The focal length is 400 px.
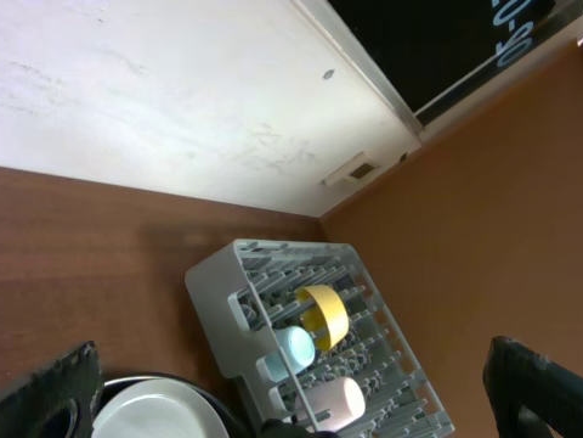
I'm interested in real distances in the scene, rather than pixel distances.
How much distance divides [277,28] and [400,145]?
0.585m

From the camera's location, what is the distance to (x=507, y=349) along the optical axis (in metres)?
0.086

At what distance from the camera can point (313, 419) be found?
485mm

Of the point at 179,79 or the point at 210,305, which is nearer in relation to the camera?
the point at 179,79

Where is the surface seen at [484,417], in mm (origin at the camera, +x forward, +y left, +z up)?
(902, -447, -461)

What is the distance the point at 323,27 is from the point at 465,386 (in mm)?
856

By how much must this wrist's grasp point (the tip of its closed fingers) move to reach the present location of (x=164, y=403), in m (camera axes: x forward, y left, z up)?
(0.351, 0.144, -0.175)

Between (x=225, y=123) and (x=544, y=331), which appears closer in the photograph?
(x=225, y=123)

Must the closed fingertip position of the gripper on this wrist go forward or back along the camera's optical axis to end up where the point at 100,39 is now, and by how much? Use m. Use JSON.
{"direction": "forward", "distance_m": 0.291}

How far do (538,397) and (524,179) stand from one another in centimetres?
100.4

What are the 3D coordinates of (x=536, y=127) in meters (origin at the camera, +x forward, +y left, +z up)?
(0.933, -0.587, 0.220)

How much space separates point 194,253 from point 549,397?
0.620 meters

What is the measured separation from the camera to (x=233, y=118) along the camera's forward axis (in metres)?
0.589

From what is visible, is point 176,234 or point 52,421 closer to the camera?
point 52,421

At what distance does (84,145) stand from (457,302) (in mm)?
871

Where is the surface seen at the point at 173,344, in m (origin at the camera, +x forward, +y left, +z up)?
(0.514, 0.154, -0.164)

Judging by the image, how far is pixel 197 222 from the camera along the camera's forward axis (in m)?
0.710

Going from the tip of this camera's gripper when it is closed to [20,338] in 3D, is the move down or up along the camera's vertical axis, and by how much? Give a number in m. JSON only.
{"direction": "down", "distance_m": 0.081}

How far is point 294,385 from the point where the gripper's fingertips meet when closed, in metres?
0.443

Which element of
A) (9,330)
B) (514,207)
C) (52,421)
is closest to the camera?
(52,421)

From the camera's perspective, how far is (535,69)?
3.144 feet

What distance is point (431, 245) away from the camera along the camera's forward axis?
3.354ft

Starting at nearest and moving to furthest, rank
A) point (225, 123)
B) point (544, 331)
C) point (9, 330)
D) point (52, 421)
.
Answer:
point (52, 421)
point (9, 330)
point (225, 123)
point (544, 331)

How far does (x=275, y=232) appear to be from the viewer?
3.047 ft

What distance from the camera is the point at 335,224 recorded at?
3.865 ft

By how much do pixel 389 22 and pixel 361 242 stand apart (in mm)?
624

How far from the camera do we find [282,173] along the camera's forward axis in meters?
0.822
